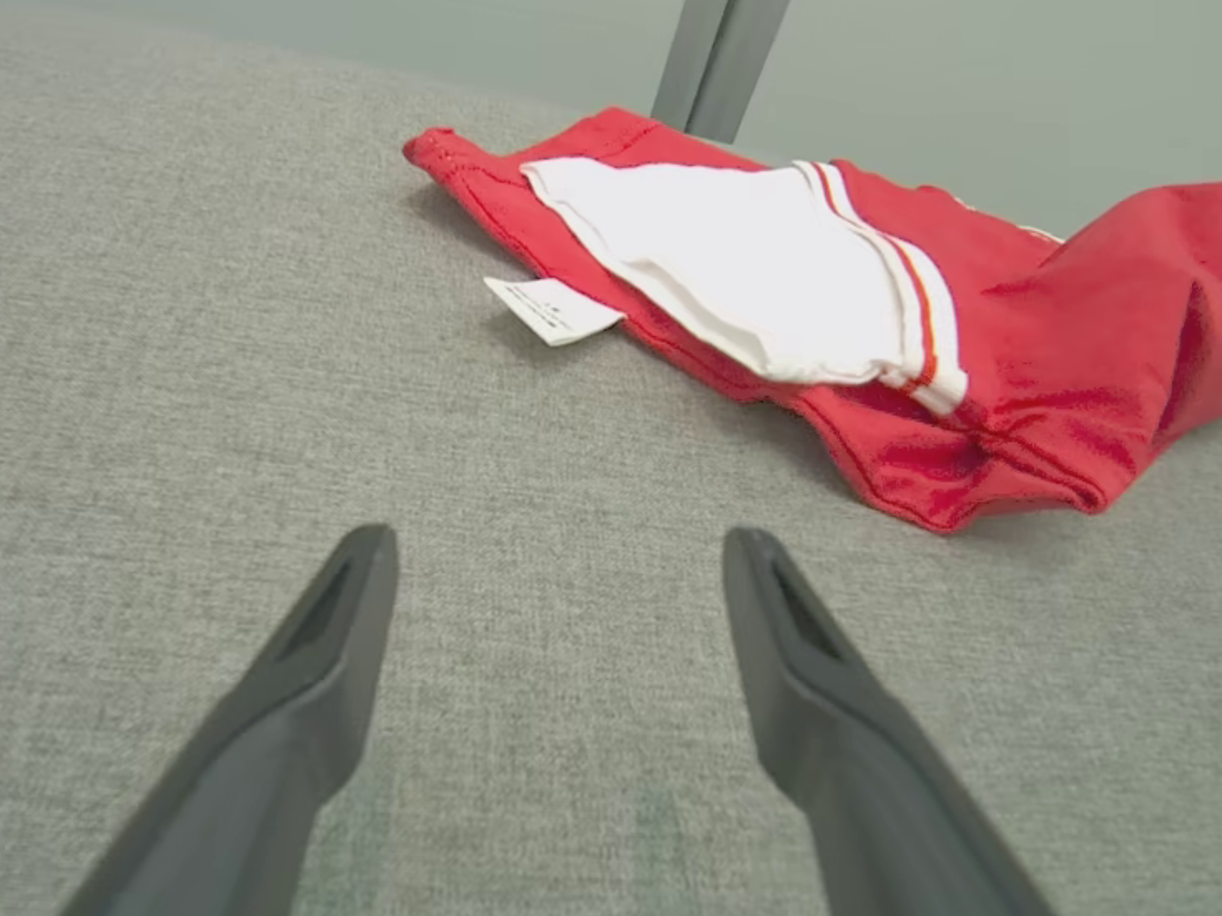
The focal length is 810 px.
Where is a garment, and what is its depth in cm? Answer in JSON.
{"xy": [998, 356], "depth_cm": 21.2}
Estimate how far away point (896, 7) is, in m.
0.59
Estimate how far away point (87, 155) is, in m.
0.23
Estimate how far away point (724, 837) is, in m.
0.14
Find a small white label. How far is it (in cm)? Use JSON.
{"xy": [556, 311], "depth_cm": 20.7}
